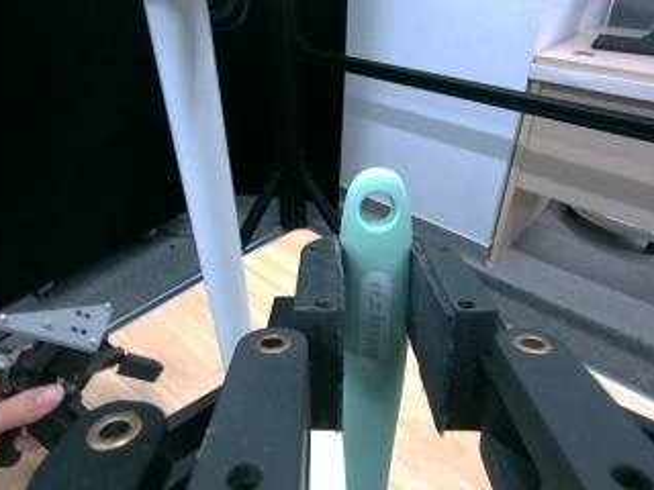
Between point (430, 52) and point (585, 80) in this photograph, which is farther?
point (430, 52)

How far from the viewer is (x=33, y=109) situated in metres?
1.192

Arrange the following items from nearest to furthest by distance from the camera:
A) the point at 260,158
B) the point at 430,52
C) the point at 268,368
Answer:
the point at 268,368 → the point at 430,52 → the point at 260,158

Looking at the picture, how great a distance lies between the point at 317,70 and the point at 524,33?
0.633 meters

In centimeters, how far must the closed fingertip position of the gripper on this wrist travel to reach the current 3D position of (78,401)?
36.3

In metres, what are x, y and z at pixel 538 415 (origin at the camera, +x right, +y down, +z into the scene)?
(0.027, 0.021, 0.055)

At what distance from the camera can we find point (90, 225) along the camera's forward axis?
146.1cm

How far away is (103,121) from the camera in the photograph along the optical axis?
1343mm

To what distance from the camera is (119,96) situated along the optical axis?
1345 mm

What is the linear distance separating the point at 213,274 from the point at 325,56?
132.3cm

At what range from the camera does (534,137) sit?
4.453 ft

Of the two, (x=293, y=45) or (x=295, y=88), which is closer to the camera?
(x=293, y=45)

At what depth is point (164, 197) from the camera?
162.7cm

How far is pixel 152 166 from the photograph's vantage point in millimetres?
1534

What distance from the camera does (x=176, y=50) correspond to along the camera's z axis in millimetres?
140

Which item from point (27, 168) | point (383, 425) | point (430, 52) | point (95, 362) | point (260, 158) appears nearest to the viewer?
point (383, 425)

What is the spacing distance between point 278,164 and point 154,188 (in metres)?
0.451

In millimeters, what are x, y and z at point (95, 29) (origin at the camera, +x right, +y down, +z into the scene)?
(-633, -589, 1216)

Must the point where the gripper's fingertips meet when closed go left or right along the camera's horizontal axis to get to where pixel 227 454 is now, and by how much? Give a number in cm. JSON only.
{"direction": "left", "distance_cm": 2.2}

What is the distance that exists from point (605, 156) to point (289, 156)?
1001mm

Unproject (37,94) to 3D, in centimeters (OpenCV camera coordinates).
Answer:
(-76.7, -39.9, 118.4)

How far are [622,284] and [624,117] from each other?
86.7 centimetres

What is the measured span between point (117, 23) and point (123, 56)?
0.287ft

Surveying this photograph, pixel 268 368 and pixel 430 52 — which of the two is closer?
pixel 268 368

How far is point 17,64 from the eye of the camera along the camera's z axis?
3.689 ft

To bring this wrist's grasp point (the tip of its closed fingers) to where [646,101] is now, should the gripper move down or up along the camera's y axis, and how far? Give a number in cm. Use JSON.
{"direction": "up", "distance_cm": 37.0}

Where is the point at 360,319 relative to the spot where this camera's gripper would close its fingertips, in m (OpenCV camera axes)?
(-0.003, 0.010, 0.000)
